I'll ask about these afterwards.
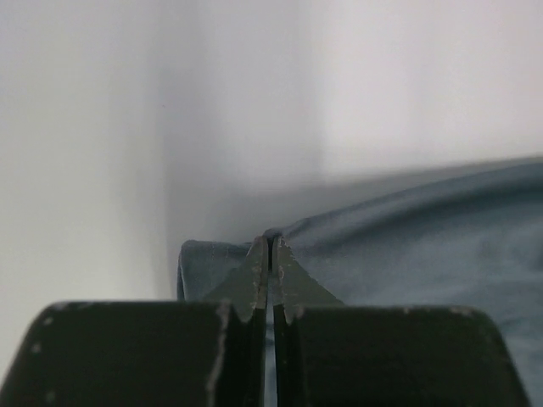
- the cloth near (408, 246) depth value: 17 cm.
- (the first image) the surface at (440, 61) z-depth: 16 cm.
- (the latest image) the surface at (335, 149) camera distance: 17 cm.
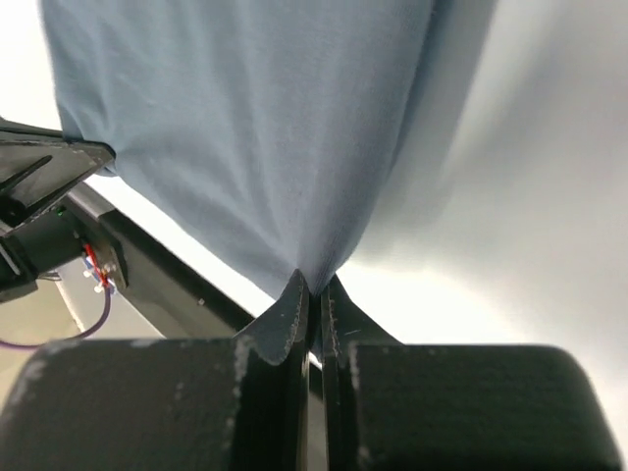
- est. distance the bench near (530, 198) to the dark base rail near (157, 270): 33 cm.
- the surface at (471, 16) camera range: 11 cm.
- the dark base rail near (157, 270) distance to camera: 36 cm.
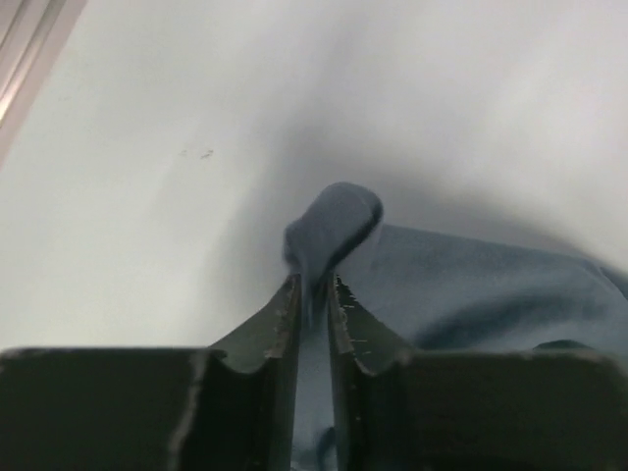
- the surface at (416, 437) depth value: 3 cm.
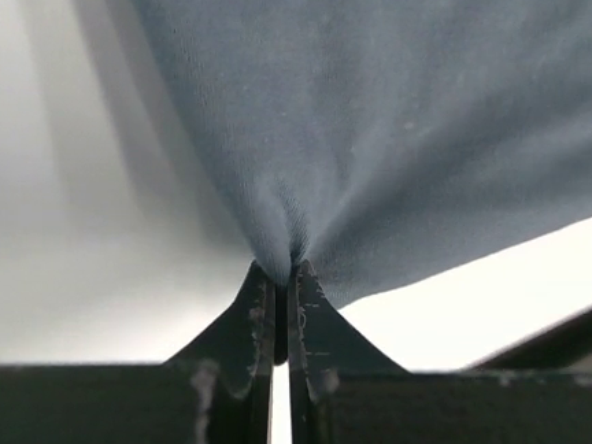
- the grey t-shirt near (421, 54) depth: 16 cm.
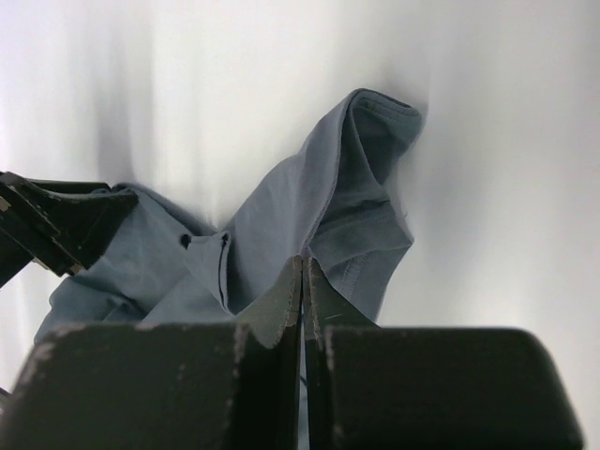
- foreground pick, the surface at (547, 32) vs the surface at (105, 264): The surface at (547, 32).
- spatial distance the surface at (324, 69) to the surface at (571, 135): 18 cm.
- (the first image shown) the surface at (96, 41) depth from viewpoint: 16 cm.
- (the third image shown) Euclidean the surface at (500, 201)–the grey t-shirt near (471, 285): 6 cm.
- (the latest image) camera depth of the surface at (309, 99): 31 cm.
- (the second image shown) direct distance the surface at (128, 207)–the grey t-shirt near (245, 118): 25 cm.
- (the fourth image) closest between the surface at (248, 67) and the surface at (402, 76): The surface at (248, 67).
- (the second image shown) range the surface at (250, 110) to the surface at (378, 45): 7 cm.
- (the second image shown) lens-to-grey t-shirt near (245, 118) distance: 17 cm.
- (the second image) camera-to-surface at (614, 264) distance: 12 cm.
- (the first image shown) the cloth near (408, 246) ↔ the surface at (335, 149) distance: 6 cm.
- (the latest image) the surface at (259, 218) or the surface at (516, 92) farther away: The surface at (259, 218).
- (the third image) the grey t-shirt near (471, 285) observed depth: 22 cm.
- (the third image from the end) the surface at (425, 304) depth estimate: 22 cm.
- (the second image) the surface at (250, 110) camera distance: 17 cm.
